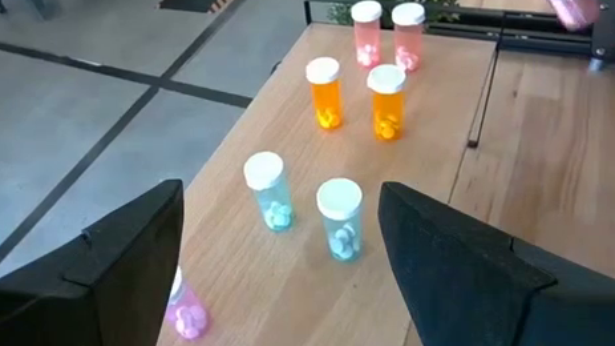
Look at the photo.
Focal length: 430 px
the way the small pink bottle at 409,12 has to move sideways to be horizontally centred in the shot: left.
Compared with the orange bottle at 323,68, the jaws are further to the left in the image.
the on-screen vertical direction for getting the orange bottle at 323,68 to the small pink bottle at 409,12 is up
